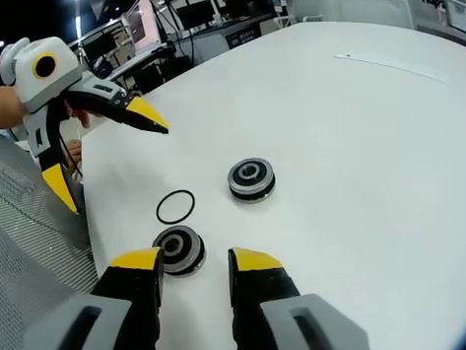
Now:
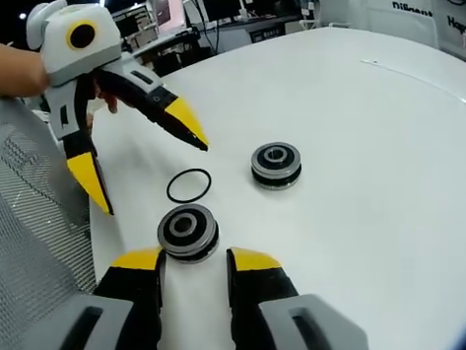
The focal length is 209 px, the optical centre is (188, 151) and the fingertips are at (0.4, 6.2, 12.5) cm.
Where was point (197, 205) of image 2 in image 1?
[183, 226]
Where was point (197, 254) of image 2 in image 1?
[186, 269]
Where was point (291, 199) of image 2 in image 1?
[268, 209]
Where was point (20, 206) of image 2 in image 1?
[20, 236]
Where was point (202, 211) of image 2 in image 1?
[187, 231]
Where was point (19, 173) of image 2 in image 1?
[16, 207]
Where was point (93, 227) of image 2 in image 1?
[93, 248]
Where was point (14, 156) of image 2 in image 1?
[12, 189]
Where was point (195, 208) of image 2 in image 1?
[181, 229]
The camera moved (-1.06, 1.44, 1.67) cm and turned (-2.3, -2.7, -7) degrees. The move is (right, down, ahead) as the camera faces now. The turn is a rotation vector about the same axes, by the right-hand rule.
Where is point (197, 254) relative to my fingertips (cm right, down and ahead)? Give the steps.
Match in image 1: (186, 269)
Lens distortion: too large to triangulate
Depth ≈ 12.1 cm
Right of the camera ≈ 0.5 cm
Down from the camera ≈ 6.5 cm
From the fingertips = (right, down, depth) - fingertips = (0.5, 6.5, 12.1) - (0.4, 6.2, 12.5) = (0.1, 0.3, -0.4) cm
Between the fingers? yes
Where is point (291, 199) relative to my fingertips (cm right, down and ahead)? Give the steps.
Match in image 1: (268, 209)
Lens distortion: too large to triangulate
Depth ≈ 14.2 cm
Right of the camera ≈ 7.7 cm
Down from the camera ≈ 3.7 cm
From the fingertips = (right, down, depth) - fingertips = (7.7, 3.7, 14.2) - (0.4, 6.2, 12.5) = (7.3, -2.5, 1.7) cm
Between the fingers? no
